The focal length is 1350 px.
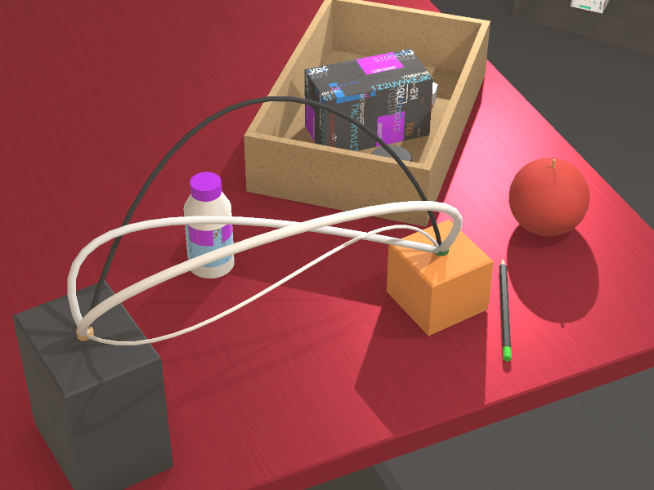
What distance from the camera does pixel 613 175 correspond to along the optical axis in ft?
8.084

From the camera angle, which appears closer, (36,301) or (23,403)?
(23,403)

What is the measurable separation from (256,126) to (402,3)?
1.381 ft

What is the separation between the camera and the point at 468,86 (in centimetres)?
150.9

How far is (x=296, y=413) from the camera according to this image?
121.6 cm

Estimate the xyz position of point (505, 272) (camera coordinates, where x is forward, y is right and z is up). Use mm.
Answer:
(1350, 179, -27)

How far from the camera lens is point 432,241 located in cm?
126.3

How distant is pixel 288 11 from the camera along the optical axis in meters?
1.741

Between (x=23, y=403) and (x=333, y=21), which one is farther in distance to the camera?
(x=333, y=21)

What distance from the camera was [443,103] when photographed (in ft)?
5.184

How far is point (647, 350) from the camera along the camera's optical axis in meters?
1.280

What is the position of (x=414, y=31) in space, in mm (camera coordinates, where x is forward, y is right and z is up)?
(1612, 105, 256)

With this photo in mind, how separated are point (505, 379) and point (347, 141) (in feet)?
1.219

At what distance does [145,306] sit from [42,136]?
31.5 cm

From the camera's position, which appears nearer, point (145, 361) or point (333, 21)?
point (145, 361)

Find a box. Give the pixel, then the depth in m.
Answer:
[369, 99], 1.468 m

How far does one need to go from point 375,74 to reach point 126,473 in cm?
56.2

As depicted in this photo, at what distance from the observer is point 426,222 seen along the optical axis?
55.54 inches
